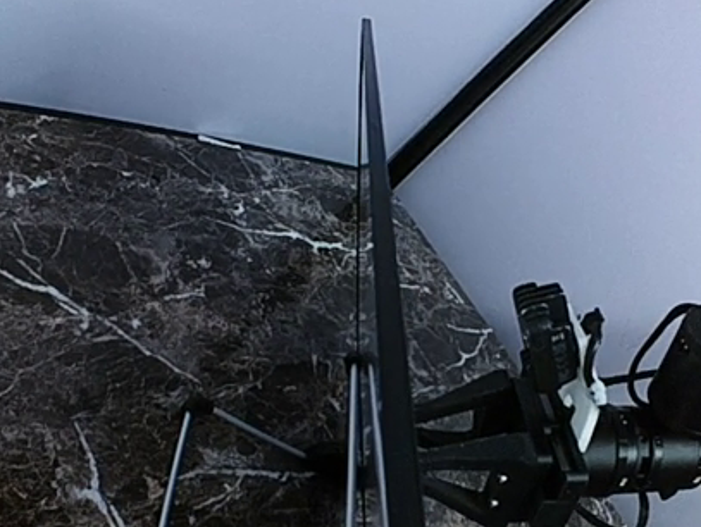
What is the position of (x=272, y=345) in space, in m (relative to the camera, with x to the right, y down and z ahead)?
(-0.065, 0.068, 0.491)

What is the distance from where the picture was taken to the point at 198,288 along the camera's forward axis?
1.557ft

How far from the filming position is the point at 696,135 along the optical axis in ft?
2.34

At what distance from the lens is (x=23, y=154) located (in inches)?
16.82

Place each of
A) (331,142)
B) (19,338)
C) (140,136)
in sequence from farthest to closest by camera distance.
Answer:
(331,142) > (140,136) > (19,338)

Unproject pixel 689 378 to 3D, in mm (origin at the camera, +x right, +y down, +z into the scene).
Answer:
(183, 62, 279)

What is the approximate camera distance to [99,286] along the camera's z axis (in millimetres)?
403

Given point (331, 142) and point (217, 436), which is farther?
point (331, 142)

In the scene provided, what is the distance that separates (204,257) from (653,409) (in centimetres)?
37.4

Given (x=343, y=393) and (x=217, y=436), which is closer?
(x=217, y=436)

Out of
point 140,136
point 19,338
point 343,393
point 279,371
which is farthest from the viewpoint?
point 140,136

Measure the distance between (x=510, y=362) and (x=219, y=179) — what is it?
0.46 metres

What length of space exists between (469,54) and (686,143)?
1.130 feet

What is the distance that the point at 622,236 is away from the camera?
783mm

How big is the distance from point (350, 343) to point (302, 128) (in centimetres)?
33.7

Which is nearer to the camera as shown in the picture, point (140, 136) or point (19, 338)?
point (19, 338)

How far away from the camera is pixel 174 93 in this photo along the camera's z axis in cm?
60.5

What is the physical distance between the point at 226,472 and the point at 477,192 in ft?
2.19

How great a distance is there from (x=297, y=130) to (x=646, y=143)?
1.615ft

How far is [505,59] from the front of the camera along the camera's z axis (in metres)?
0.86

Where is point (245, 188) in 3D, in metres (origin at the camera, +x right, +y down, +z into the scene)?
(-0.113, -0.080, 0.626)

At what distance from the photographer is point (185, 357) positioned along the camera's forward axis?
0.41 meters

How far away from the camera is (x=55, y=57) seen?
478mm
